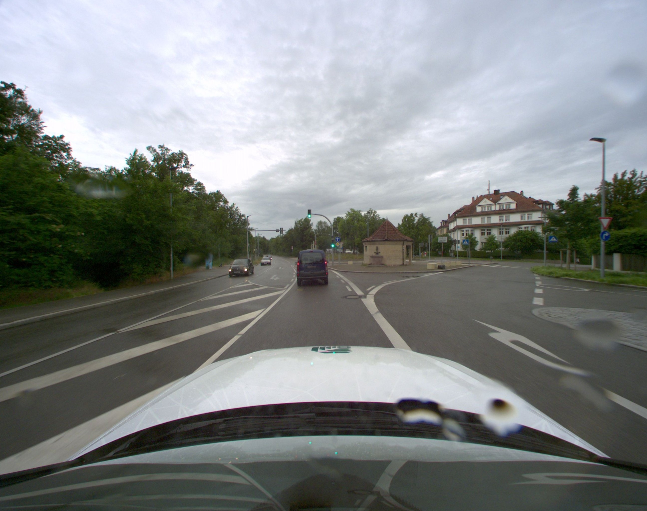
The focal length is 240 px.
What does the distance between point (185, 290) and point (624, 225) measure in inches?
1411

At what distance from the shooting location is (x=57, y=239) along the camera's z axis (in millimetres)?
10825

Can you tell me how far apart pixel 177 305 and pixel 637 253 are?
29668 mm

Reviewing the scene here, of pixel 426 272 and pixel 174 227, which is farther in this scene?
pixel 426 272

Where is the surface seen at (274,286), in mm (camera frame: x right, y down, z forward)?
(-2748, 1637, 12492)

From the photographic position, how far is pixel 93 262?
15587 mm

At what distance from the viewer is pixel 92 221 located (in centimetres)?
1365

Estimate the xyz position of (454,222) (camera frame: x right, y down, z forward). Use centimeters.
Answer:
(3926, -968, 7485)

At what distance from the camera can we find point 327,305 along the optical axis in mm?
7294

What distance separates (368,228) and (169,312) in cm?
4793

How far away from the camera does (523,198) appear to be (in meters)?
60.6

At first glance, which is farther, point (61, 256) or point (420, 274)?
point (420, 274)

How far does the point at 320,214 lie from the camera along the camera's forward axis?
95.6 ft

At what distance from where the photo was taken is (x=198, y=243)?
38.0m

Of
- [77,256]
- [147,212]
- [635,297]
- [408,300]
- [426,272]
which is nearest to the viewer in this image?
[408,300]

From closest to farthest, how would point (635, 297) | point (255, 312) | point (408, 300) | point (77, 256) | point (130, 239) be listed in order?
point (255, 312)
point (408, 300)
point (635, 297)
point (77, 256)
point (130, 239)

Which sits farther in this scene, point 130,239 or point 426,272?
point 426,272

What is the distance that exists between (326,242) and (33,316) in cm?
6315

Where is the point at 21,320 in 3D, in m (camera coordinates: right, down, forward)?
(-7.98, 1.70, 6.30)

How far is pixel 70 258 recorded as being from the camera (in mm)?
11671

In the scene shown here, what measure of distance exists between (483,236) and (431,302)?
6633 centimetres

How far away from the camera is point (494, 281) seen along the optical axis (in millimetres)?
14005

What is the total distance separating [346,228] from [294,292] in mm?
48001
